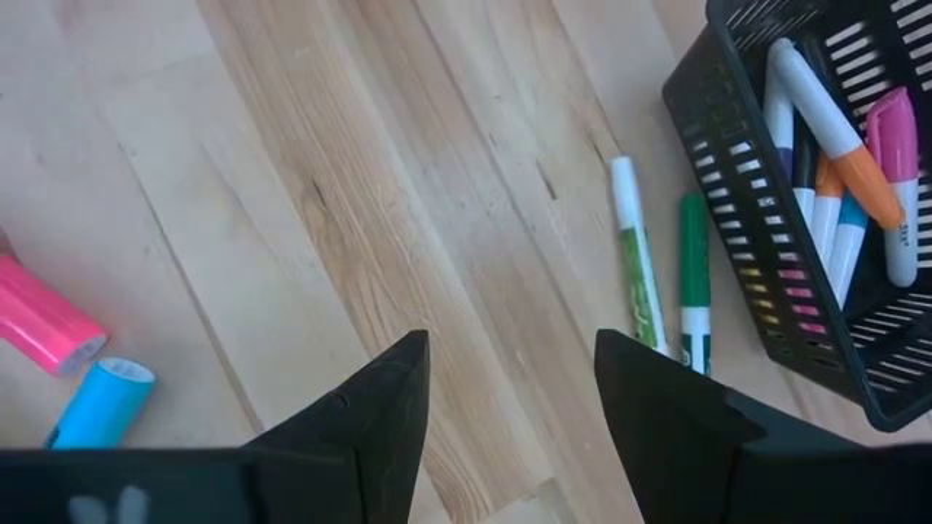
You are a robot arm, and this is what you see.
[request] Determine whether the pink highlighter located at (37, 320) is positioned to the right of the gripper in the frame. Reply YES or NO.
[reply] NO
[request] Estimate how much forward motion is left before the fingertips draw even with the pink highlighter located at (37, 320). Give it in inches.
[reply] 1.2 in more.
